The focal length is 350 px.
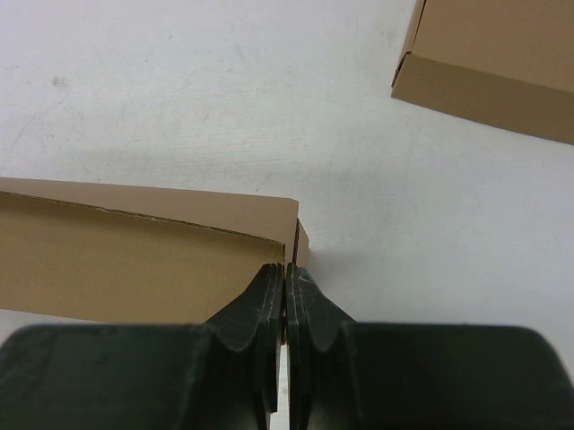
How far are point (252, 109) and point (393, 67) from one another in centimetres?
15.8

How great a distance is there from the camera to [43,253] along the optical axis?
0.177 metres

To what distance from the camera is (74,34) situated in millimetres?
419

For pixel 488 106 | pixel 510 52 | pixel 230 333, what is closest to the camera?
pixel 230 333

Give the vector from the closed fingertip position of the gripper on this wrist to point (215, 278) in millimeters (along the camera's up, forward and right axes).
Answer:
(-11, 14, -29)

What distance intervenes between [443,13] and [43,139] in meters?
0.436

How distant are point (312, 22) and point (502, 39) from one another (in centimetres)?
19.4

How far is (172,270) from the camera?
0.546 ft

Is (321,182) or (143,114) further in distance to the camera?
(143,114)

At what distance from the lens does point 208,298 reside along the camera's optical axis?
0.531 ft

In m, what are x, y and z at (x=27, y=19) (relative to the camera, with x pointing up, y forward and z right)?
(0.239, 0.428, -0.316)

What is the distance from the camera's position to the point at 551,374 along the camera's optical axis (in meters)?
0.029

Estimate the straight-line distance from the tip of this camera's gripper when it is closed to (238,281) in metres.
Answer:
0.025

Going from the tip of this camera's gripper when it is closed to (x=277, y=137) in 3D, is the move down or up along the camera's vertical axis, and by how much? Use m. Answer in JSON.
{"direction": "up", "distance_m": 0.099}

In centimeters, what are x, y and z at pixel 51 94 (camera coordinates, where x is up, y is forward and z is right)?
(13.9, 40.6, -27.2)

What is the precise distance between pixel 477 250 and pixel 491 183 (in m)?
0.069

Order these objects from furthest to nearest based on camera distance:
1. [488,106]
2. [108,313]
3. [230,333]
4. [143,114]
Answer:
[143,114]
[488,106]
[108,313]
[230,333]

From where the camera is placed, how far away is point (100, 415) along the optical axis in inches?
1.08

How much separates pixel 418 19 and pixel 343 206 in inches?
7.25

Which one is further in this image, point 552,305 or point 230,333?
point 552,305

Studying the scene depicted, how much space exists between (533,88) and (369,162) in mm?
151

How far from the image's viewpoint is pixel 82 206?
16.1 centimetres

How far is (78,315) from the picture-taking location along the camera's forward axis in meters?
0.169

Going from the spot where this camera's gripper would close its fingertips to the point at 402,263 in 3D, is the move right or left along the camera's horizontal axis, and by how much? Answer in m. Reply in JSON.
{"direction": "right", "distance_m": 0.115}

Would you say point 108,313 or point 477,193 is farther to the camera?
point 477,193

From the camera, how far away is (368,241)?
34.5 cm

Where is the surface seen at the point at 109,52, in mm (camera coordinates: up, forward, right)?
(190, 410, -206)
